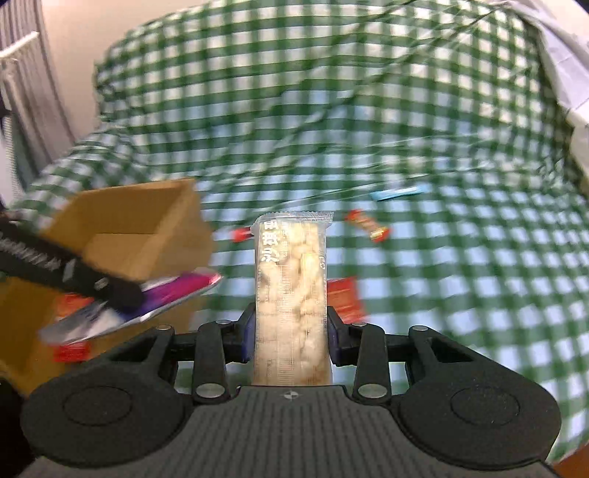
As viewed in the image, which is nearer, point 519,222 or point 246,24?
point 519,222

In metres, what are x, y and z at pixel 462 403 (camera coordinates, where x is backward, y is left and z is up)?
(-0.045, -0.038, -0.035)

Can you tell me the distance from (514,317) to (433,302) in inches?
4.85

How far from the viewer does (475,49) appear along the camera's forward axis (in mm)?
402

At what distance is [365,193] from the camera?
18.88 inches

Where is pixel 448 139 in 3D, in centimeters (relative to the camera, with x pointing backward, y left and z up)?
(-51.2, -35.0, 24.1)

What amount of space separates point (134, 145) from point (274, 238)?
0.673 meters

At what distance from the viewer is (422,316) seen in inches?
11.74

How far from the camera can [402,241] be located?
0.392m

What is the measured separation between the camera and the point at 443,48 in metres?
0.420

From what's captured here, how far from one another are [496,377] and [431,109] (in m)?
0.610

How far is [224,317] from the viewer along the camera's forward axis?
0.335 metres

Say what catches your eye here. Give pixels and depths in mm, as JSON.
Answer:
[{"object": "box", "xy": [147, 224], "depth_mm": 417}, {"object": "purple pouch", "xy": [173, 293], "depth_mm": 196}]

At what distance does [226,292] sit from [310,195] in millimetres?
240

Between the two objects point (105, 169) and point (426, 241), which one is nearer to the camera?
point (426, 241)

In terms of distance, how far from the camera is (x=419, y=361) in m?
0.070

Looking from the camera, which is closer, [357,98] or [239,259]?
[239,259]

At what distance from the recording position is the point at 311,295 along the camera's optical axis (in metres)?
0.126
